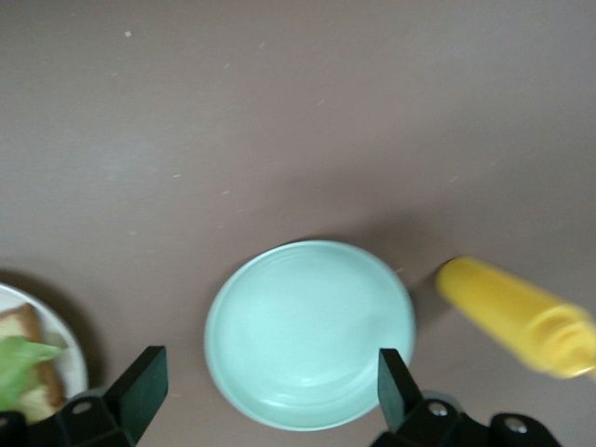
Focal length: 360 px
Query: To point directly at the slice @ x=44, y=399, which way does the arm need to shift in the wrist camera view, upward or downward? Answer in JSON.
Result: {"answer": "down"}
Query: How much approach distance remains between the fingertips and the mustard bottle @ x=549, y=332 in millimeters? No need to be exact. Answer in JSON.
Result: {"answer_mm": 63}
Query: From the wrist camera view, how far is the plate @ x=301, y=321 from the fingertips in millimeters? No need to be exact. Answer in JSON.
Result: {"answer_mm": 204}
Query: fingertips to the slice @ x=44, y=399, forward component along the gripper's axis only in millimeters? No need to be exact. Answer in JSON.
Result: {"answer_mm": 166}
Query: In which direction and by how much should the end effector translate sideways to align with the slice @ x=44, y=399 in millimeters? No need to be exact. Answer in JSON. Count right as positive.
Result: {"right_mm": -233}
